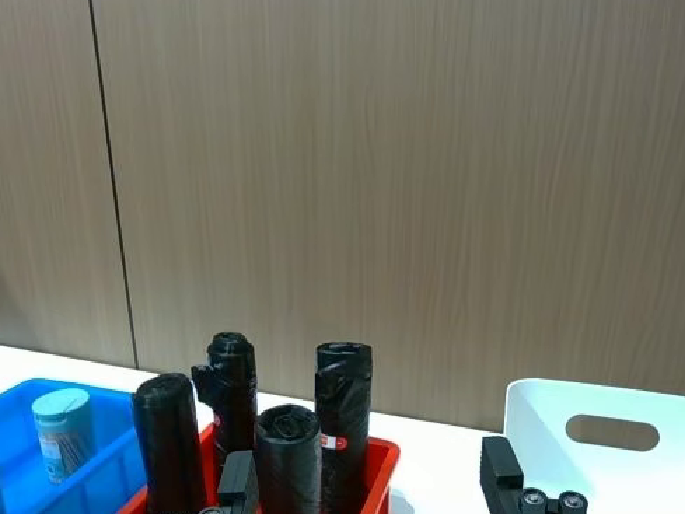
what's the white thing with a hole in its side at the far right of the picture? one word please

bin

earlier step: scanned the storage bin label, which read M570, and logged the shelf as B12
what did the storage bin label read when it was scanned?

it read M570

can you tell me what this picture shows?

a white surface in front of a wood-grain panel, with a blue bin holding a small tub, a red bin with black plastic rolls standing in it, a white bin on the right, and black gripper parts along the bottom edge.

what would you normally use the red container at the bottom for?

holding or sorting small items

Is point (171, 394) located more distant from the camera compared to point (425, 137)?

No.

How much farther into the scene does point (231, 66) lie than point (385, 454)?

14.6 cm.

Estimate the distance from the camera to the oval handle cut-out at (608, 430).

57.6 cm.

